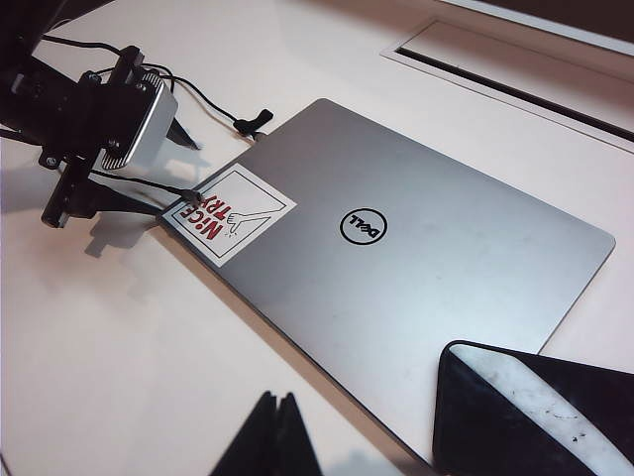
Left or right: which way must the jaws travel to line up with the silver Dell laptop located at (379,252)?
right
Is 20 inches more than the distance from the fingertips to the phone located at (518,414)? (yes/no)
yes
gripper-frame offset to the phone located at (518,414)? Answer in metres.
right by 0.124; down by 0.151; forward by 0.117
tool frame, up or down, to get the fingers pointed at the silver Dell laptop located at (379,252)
down
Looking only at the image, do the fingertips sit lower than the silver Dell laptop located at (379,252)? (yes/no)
yes
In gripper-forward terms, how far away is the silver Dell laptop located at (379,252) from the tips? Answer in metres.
0.245
